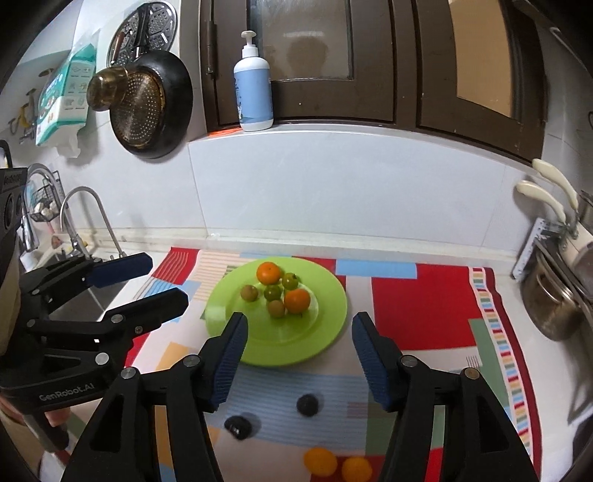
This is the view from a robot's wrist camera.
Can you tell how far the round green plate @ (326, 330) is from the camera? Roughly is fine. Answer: 12 inches
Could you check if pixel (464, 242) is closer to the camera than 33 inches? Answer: yep
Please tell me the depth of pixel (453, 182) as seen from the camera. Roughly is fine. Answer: 12 inches
